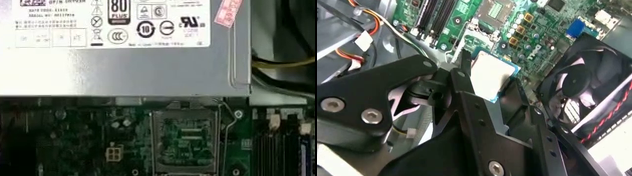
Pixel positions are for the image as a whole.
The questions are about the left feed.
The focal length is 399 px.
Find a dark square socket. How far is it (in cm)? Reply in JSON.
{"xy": [186, 141], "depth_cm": 29.6}
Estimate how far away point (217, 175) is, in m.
0.29
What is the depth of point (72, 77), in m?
0.16
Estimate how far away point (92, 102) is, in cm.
29.9
